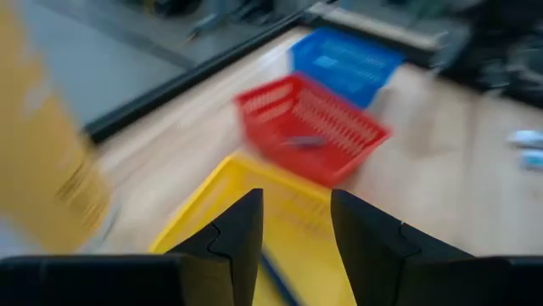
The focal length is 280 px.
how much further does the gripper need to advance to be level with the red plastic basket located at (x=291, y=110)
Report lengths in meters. The red plastic basket located at (x=291, y=110): 0.292 m.
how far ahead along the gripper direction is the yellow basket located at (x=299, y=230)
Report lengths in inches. About 4.9 in.
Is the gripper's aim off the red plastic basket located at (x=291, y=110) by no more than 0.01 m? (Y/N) N.
